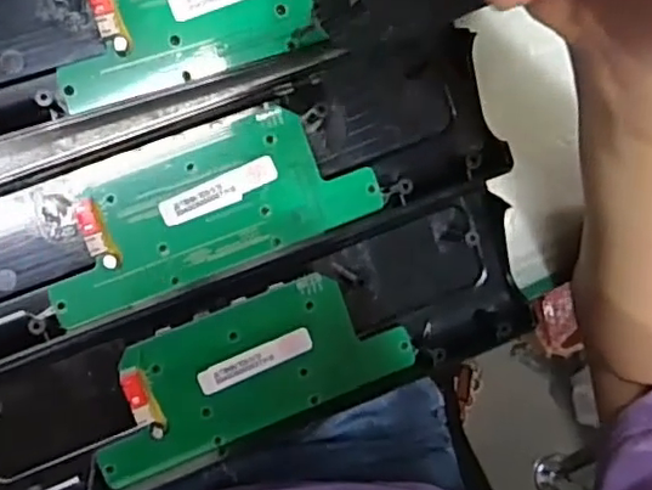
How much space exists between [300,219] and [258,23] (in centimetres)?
7.9

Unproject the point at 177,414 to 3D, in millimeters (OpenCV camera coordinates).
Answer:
(-61, 69, 282)

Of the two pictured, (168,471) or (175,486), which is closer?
(168,471)

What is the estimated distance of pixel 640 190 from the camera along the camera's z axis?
0.233 meters

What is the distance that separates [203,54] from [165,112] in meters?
0.028

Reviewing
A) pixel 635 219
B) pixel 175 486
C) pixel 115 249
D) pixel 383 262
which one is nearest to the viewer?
pixel 635 219

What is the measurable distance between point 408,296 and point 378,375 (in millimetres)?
38

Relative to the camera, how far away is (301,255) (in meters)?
0.290

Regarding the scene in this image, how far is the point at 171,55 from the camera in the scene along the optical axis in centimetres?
27.5

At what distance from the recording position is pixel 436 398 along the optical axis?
54.0 cm

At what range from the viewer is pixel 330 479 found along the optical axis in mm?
467

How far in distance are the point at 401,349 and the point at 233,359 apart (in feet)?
0.238

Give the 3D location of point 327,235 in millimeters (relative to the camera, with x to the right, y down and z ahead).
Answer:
(0, -4, 291)

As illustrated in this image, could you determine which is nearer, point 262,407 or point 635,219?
point 635,219

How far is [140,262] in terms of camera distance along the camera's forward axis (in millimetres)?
275

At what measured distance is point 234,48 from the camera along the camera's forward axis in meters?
0.280

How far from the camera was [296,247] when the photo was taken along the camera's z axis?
0.288 meters

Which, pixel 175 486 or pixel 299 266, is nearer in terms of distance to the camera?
pixel 299 266

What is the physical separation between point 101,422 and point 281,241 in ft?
0.342

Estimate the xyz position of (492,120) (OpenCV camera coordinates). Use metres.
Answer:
(0.070, -0.052, 0.308)

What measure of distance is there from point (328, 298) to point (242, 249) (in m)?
0.041

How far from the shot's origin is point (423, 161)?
1.016 feet

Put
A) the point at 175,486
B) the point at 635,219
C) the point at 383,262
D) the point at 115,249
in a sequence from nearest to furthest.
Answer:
the point at 635,219
the point at 115,249
the point at 383,262
the point at 175,486
